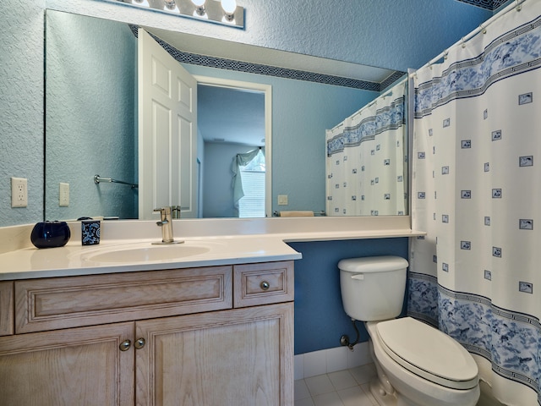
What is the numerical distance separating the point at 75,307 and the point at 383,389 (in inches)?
59.8

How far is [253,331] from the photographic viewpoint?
0.79 meters

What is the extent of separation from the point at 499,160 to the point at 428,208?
1.51ft

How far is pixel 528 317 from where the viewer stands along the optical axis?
0.88 m

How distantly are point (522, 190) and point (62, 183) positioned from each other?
6.61 feet

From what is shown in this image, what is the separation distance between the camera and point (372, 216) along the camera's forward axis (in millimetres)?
1461

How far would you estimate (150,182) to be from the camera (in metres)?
1.18

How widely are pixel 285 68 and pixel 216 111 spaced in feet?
1.69

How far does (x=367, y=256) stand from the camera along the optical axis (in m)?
1.40

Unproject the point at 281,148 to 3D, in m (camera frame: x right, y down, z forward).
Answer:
(0.07, -0.33, 1.35)

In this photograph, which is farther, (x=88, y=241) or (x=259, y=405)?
(x=88, y=241)

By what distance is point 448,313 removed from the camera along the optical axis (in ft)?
3.86

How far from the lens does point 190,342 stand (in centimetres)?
73

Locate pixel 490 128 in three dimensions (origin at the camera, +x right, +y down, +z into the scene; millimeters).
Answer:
(1004, -341, 1006)

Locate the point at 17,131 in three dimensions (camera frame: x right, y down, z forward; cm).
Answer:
(-103, -29, 90)

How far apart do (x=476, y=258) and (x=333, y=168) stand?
856mm

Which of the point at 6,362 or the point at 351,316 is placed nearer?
the point at 6,362

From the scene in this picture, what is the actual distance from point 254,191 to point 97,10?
1.20 m

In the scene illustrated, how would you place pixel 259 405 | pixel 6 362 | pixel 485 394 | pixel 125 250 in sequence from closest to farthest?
pixel 6 362 → pixel 259 405 → pixel 125 250 → pixel 485 394

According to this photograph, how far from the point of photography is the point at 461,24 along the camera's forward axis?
5.45 feet

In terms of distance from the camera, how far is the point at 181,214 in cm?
120

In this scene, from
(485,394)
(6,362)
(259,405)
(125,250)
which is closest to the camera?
(6,362)

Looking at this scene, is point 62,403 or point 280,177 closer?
point 62,403
